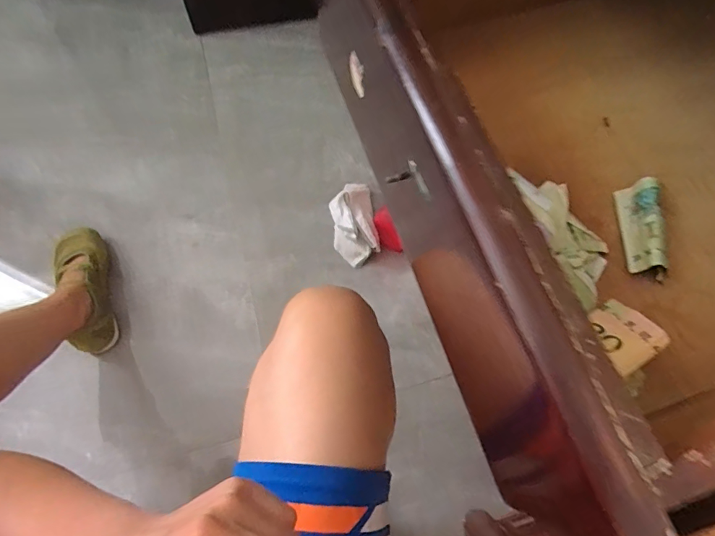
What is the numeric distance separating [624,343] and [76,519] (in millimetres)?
327

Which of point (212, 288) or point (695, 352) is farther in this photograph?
point (212, 288)

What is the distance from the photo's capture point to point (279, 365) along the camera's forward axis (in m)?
0.429

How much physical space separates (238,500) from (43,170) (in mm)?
1025

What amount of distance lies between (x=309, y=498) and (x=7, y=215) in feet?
3.070

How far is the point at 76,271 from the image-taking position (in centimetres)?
76.5

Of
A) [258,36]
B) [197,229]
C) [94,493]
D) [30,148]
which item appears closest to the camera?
[94,493]

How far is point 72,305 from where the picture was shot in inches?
28.40

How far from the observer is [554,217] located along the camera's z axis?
27.2 cm

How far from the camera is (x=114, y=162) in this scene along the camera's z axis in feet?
3.148

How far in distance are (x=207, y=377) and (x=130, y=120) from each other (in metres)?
0.745

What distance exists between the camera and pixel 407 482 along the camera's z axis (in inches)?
27.56

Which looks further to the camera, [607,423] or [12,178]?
[12,178]

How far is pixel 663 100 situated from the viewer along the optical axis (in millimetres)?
332

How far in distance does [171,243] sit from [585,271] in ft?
2.597

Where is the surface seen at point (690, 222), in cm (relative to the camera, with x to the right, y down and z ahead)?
(23.0, -3.2, 28.4)

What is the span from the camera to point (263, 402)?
16.64 inches

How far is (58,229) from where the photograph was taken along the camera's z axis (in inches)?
34.44

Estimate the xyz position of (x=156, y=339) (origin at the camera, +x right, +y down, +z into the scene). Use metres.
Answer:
(-0.355, 0.127, 0.761)

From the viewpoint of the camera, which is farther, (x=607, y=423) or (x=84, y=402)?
(x=84, y=402)

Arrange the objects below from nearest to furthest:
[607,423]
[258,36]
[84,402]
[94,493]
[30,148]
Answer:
[607,423] → [94,493] → [84,402] → [30,148] → [258,36]

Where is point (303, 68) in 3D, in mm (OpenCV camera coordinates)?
(-141, -518, 1107)

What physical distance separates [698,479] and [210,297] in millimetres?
810
